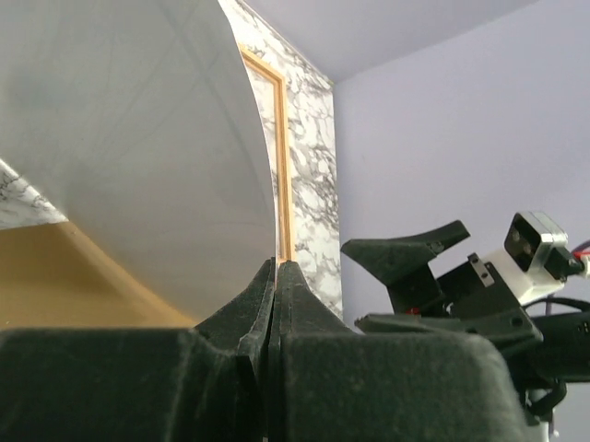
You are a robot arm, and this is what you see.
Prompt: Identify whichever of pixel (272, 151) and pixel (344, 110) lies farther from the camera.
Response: Pixel (344, 110)

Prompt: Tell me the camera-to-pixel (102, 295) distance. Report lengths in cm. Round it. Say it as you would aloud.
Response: Forty-four centimetres

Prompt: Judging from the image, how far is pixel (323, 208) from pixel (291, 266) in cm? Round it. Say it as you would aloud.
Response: Eighty centimetres

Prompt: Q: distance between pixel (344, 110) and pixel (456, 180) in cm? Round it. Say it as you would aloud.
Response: Forty centimetres

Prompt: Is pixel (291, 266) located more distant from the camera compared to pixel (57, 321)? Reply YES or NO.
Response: NO

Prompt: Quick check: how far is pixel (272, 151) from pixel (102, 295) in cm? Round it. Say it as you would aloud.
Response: Forty-six centimetres

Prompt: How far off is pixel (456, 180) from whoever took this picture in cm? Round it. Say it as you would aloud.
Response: Eighty-five centimetres

